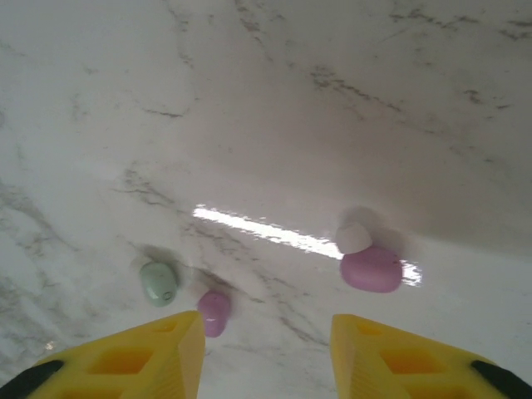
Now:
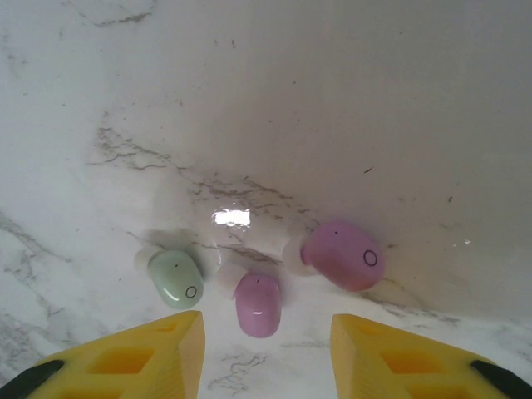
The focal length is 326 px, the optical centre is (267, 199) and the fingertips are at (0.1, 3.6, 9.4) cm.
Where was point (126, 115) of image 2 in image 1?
[149, 167]
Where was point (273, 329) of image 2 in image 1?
[218, 333]
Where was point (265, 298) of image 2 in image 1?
[218, 310]
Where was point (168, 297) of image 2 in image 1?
[149, 295]
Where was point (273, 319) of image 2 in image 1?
[220, 326]
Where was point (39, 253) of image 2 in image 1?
[52, 238]
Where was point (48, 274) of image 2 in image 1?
[54, 255]
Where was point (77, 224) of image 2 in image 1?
[90, 226]
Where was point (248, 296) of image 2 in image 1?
[207, 306]
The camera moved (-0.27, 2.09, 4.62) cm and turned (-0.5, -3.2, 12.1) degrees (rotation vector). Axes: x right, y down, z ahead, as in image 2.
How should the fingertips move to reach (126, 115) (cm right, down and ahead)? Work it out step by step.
Same point in image 1: (149, 167)
Lens distortion: small
With the camera's turn undone = (149, 167) rotated by (0.5, 3.2, -12.1) degrees = (165, 188)
Disparity in y = 188 - 115 = 73 px
Pixels from centre = 188 - 199 = -11 px
Depth = (focal length * move down - pixels from centre * move ahead) / disparity = (326 * 2.09 - (-11) * 4.62) / 73 = (681.34 - (-50.82)) / 73 = 732.16 / 73 = 10.0 cm
Right of the camera = (x - centre x) * depth / focal length = (126 - 267) * 10.0 / 326 = -4.3 cm
Down from the camera = (y - centre y) * depth / focal length = (115 - 199) * 10.0 / 326 = -2.6 cm
From the fingertips = (right, down, depth) - fingertips = (-4.3, -2.6, 10.0) - (0.1, 3.6, 9.4) = (-4.4, -6.2, 0.6) cm
Between the fingers? no
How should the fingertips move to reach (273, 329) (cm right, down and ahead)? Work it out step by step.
Same point in image 1: (218, 333)
Lens distortion: small
With the camera's turn undone = (218, 333) rotated by (0.5, 3.2, -12.1) degrees = (265, 334)
Disparity in x = 265 - 273 = -8 px, too small to triangulate
Depth by eye: about 10.3 cm
Right of the camera = (x - centre x) * depth / focal length = (273 - 267) * 10.3 / 326 = 0.2 cm
Down from the camera = (y - centre y) * depth / focal length = (329 - 199) * 10.3 / 326 = 4.1 cm
From the fingertips = (right, down, depth) - fingertips = (0.2, 4.1, 10.3) - (0.1, 3.6, 9.4) = (0.1, 0.5, 0.9) cm
Between the fingers? maybe
